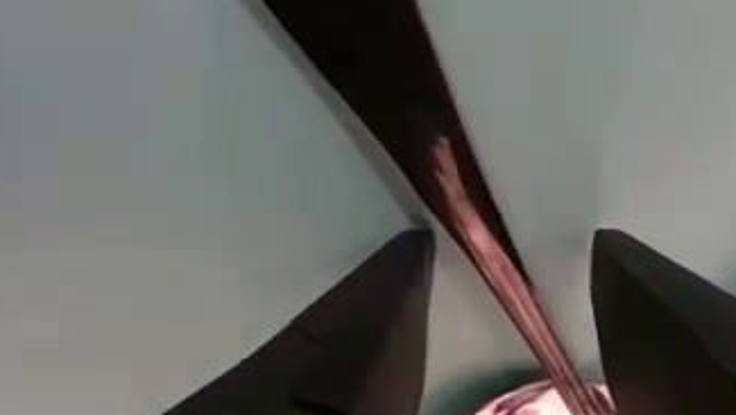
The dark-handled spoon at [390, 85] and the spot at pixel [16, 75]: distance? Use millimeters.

43

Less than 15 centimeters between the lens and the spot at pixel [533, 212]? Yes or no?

Yes.

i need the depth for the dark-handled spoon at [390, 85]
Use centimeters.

8.9

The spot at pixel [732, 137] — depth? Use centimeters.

9.7

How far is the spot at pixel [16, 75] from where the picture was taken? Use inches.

3.5

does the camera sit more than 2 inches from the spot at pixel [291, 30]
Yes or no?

Yes.

